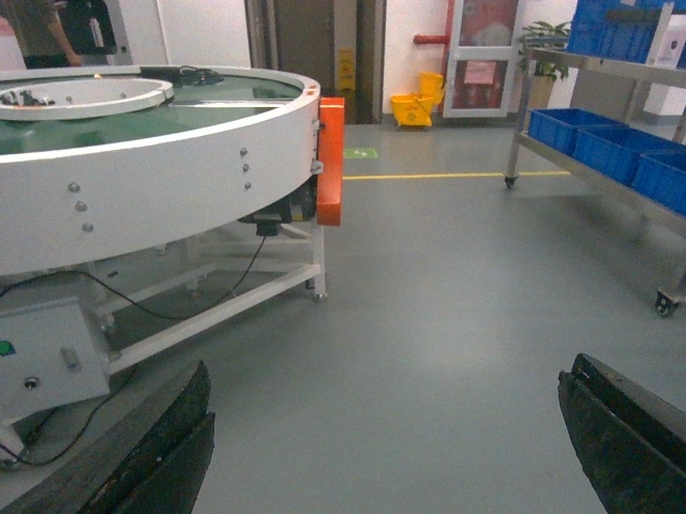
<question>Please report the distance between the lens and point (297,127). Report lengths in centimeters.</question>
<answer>The camera is separated from point (297,127) by 127.8 cm.</answer>
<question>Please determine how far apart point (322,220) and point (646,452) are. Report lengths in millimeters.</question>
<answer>From point (322,220) to point (646,452) it is 1459 mm.</answer>
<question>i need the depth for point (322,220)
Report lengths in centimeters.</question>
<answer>Along the camera's viewing axis, point (322,220) is 151.3 cm out.</answer>
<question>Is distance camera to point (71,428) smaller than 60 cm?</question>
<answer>nope</answer>
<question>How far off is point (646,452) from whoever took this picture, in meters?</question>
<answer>From the viewpoint of this photo, point (646,452) is 0.077 m away.</answer>
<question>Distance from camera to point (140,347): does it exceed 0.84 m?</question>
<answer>yep</answer>
